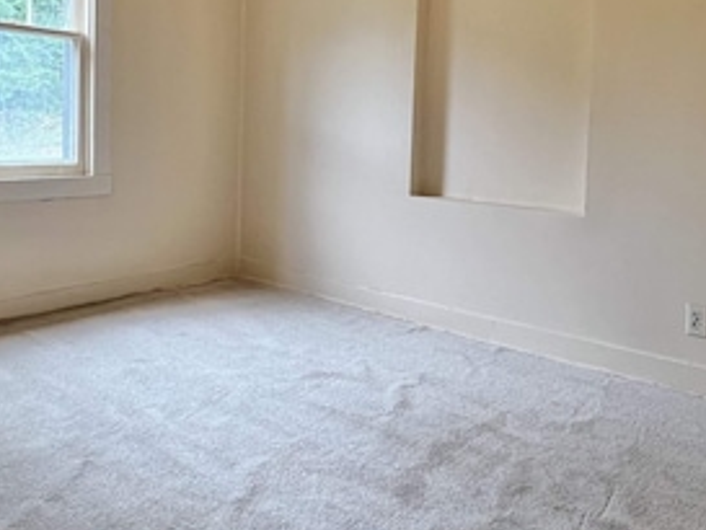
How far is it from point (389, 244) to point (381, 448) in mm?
1615

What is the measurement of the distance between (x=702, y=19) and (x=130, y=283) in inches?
126

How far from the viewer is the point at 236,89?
424 cm

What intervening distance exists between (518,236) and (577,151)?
1.60ft

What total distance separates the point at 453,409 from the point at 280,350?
0.89 metres

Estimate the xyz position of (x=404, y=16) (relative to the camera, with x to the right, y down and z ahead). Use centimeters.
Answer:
(28, -136, 344)

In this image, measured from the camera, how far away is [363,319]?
368 centimetres

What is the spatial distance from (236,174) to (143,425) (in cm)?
230

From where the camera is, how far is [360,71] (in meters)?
3.66

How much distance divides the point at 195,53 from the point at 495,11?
183 centimetres

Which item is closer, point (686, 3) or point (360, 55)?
point (686, 3)

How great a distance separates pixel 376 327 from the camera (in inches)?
140

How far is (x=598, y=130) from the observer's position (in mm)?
2887

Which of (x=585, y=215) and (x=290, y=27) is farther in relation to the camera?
(x=290, y=27)

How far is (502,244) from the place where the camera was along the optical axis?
3.28 meters

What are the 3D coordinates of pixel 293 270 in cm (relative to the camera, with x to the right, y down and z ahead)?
(-38, -1, 423)

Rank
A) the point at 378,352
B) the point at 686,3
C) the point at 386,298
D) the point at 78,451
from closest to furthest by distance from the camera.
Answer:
the point at 78,451 < the point at 686,3 < the point at 378,352 < the point at 386,298

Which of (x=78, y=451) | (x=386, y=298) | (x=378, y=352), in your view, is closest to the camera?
(x=78, y=451)

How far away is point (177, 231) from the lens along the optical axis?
4102mm

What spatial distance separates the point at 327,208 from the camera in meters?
3.97

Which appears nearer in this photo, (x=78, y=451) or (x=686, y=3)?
(x=78, y=451)

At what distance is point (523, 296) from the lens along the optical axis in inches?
128

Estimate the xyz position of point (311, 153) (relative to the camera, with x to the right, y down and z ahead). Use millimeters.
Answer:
(-254, -705, 3981)
